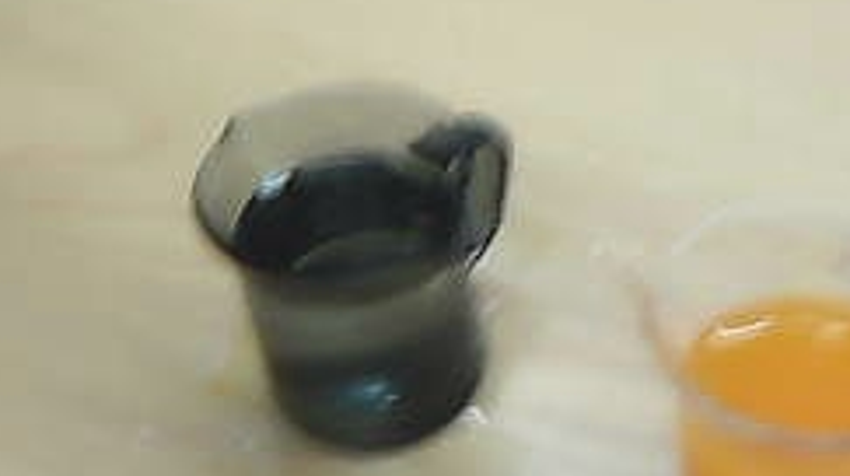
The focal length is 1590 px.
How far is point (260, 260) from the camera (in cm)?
34.1
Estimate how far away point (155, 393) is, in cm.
37.1
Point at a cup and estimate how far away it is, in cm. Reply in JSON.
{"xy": [355, 197], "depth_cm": 36.1}
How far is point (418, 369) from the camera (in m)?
0.339
